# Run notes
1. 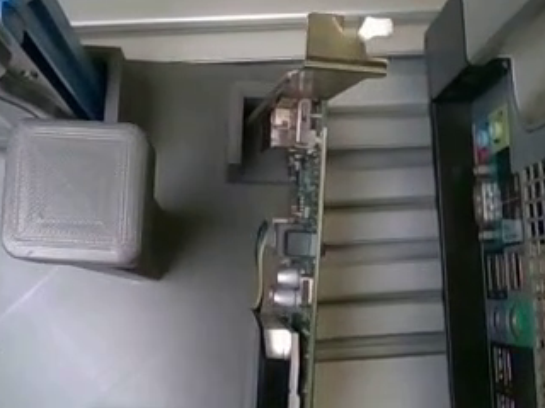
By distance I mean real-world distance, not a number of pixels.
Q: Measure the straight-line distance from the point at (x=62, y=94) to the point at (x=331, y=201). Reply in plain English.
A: My estimate is 4.8 inches.
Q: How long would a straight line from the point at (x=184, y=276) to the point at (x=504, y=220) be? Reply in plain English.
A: Estimated: 4.9 inches.
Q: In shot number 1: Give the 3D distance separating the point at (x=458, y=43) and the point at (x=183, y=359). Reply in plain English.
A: Somewhere around 6.2 inches.
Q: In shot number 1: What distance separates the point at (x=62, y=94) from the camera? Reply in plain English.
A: Close to 8.3 inches.
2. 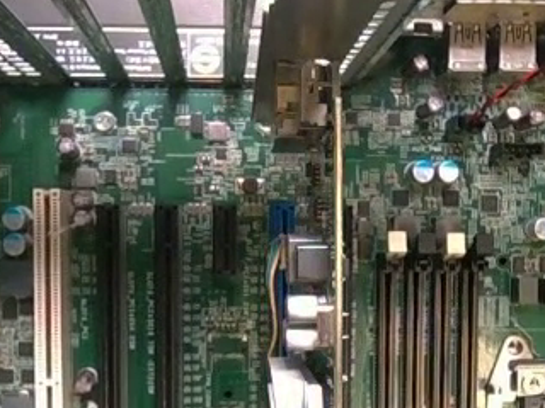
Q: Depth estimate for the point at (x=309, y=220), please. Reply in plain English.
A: The depth is 9.8 inches.
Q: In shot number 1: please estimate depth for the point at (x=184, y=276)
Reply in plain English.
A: It's about 10.7 inches away.
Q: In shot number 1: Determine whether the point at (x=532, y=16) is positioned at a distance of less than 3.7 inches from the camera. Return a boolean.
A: false
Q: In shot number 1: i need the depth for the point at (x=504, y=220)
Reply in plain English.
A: 9.6 inches or so.
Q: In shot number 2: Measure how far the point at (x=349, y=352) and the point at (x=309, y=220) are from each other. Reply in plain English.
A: ~2.0 inches
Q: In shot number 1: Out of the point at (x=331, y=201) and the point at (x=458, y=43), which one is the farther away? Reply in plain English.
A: The point at (x=331, y=201) sits farther back.
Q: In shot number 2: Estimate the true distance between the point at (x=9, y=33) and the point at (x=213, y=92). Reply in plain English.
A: Best guess: 3.2 inches.
